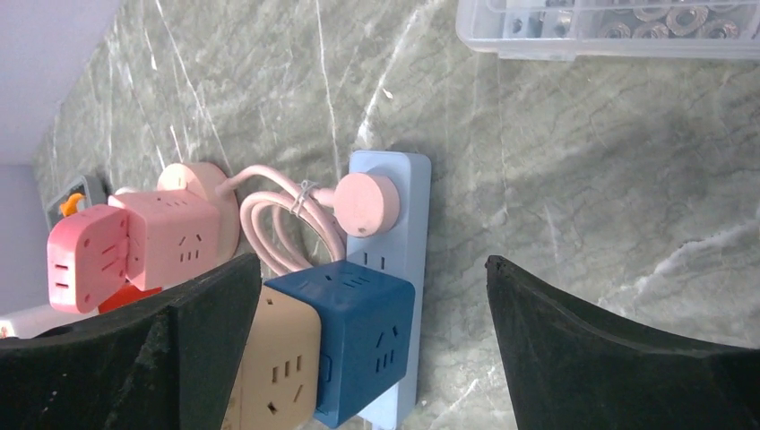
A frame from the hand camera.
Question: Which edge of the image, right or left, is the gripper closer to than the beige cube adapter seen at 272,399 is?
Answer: right

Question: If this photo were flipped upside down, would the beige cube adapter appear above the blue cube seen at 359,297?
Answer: yes

